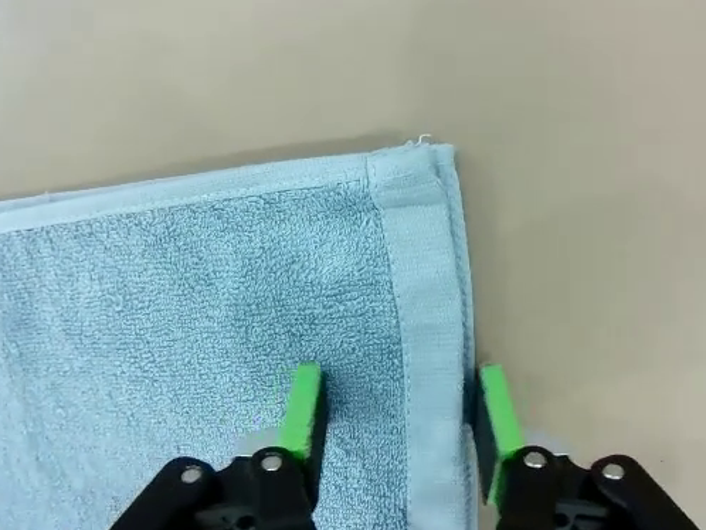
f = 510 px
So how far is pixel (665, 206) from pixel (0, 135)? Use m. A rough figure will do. around 0.24 metres
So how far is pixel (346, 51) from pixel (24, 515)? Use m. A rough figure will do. around 0.27 metres
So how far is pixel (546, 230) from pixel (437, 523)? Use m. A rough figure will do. around 0.10 metres
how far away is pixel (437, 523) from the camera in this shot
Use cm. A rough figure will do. around 16 centimetres
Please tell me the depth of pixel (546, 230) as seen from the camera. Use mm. around 142 millimetres
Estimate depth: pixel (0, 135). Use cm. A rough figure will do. around 17 centimetres
